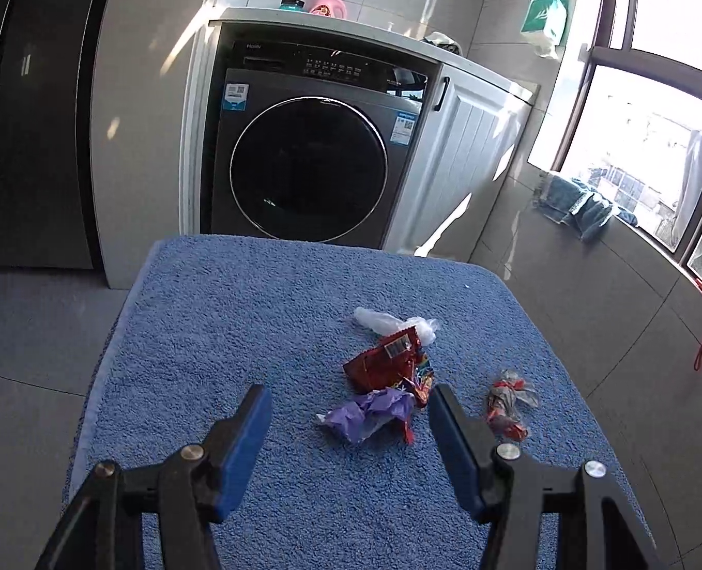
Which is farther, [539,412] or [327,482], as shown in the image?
[539,412]

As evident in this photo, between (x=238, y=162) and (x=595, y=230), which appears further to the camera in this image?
(x=238, y=162)

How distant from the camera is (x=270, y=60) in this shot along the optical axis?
0.705 meters

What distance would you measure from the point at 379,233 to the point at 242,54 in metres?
0.756

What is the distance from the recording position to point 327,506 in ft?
0.633

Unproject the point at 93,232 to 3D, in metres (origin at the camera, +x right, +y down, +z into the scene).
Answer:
(-0.904, -0.205, 0.836)

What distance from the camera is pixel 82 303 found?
2.791 ft

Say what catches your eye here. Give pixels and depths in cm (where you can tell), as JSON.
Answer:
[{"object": "clear bag", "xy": [396, 322]}, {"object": "twisted red-and-clear wrapper", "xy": [507, 405]}, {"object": "purple wrapper", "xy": [369, 413], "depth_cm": 23.3}, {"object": "red packet", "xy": [387, 366], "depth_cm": 27.0}, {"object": "blue towel", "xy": [262, 320], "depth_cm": 33.7}]

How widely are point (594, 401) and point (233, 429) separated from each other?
95.0 cm

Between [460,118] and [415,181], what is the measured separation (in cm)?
28.3

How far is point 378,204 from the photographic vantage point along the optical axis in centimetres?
103.8

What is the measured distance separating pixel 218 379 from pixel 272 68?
83.4 centimetres

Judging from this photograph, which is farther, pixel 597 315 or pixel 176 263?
pixel 597 315

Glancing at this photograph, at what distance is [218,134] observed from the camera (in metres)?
0.799

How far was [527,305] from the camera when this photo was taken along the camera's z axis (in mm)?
964

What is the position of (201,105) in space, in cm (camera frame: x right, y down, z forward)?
(-43.1, -53.3, 74.6)

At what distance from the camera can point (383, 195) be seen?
3.352ft

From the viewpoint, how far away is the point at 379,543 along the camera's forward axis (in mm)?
172
